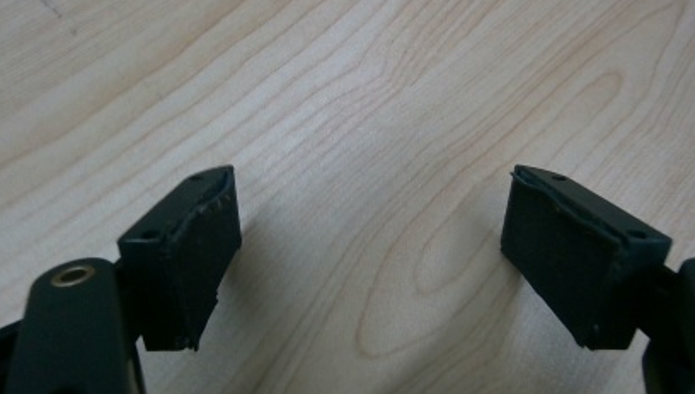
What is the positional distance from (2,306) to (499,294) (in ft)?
0.425

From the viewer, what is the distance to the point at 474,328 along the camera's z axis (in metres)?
0.093

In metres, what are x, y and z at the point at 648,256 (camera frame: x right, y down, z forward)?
(0.050, 0.010, 0.062)

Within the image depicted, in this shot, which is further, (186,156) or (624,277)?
(186,156)

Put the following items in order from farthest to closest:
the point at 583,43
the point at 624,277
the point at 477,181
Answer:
1. the point at 583,43
2. the point at 477,181
3. the point at 624,277

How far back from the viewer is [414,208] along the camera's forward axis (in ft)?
0.347

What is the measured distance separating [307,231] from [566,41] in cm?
11.4

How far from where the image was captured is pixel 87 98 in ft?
0.398

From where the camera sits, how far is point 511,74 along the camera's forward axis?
12.6 cm

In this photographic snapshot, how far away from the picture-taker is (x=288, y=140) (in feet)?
0.377

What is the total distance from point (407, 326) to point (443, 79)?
0.265 feet

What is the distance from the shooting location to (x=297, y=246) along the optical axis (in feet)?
0.333

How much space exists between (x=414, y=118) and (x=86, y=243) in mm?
103

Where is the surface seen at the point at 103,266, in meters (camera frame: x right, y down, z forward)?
(-0.042, 0.012, 0.063)

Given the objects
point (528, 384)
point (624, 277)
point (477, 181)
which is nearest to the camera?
point (624, 277)

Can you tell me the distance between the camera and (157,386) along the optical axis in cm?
8.7

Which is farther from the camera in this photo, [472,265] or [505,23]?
[505,23]

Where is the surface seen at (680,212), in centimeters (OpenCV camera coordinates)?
(9.5, 0.4, 10.5)

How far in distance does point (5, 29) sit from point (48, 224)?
84mm

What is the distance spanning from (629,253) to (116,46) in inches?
6.27

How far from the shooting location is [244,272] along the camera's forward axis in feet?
0.323

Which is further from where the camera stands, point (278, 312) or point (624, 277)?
point (278, 312)

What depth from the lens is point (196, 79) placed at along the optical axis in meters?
0.125
